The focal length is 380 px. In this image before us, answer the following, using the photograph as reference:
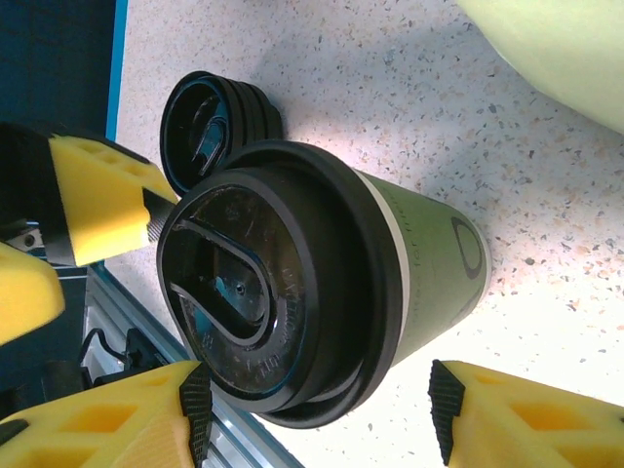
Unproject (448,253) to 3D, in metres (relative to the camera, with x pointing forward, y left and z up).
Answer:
(0.135, -0.048, -0.005)

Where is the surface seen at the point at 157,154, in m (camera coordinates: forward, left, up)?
(0.447, 0.183, 0.098)

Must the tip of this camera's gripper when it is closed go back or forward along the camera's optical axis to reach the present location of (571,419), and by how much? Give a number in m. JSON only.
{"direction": "back", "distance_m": 0.029}

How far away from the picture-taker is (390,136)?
8.75 inches

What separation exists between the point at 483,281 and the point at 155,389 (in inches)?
5.76

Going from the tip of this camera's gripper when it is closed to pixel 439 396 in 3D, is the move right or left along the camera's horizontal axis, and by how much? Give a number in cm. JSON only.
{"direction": "right", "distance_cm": 2.8}

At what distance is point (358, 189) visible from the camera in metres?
0.098

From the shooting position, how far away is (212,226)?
0.376 feet

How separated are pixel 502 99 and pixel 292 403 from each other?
0.165m

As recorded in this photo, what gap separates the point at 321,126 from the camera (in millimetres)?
262

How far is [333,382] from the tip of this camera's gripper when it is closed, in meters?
0.005

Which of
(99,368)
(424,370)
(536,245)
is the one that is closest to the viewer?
(536,245)

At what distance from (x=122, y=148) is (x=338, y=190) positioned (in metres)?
0.126

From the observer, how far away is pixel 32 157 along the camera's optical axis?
15.9 cm

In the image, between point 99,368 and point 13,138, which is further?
point 99,368

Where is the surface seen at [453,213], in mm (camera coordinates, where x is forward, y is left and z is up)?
(174, -64, 11)

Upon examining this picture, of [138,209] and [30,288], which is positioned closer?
[30,288]

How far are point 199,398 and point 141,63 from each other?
0.508m

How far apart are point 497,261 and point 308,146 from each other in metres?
0.122

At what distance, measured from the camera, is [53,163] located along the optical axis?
0.519 feet

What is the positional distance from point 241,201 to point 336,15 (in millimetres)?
203

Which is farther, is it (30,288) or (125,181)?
(125,181)

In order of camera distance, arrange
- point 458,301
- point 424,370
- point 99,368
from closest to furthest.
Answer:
point 458,301, point 424,370, point 99,368

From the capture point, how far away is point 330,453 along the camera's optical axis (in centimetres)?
25.6

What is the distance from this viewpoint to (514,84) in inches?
6.89

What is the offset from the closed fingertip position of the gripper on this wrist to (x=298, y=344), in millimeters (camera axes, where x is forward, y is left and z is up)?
(-1, 5, 9)

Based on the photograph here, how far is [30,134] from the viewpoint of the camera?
15.6 cm
